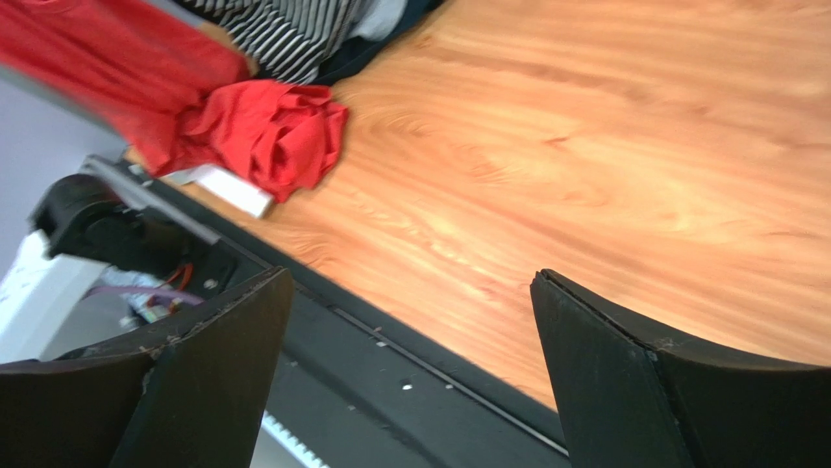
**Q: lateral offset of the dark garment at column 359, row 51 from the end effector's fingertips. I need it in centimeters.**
left by 5.9

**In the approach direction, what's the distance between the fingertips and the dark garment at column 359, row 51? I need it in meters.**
0.384

